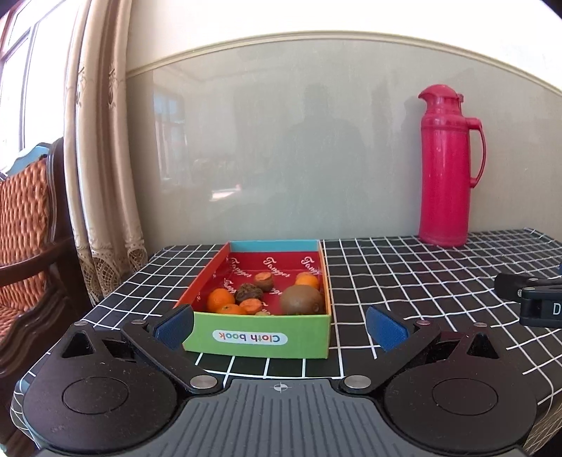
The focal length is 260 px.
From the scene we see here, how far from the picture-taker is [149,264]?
0.537 metres

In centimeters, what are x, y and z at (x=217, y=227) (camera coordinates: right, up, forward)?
(-17.0, 4.2, 69.4)

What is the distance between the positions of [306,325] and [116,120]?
679 mm

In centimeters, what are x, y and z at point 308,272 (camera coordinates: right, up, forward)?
(4.8, -5.1, 45.3)

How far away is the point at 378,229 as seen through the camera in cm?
65.3

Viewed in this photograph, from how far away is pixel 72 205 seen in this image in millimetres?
522

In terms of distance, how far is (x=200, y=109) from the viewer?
1.978ft

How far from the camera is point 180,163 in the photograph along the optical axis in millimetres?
652

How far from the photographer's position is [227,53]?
1.801 ft

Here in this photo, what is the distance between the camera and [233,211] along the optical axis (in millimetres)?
678

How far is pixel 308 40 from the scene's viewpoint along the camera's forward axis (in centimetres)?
52.2

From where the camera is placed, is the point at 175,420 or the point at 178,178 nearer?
the point at 175,420

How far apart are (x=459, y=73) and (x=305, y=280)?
0.713m

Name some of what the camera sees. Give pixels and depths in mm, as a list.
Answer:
- cardboard box (258, 337): 251 mm
- dark brown fruit (248, 292): 355 mm
- kiwi (301, 299): 301 mm

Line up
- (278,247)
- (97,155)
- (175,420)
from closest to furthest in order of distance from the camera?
(175,420) → (278,247) → (97,155)

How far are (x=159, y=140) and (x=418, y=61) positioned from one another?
2.448ft

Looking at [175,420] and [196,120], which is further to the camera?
[196,120]

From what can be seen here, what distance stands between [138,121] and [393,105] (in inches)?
27.64
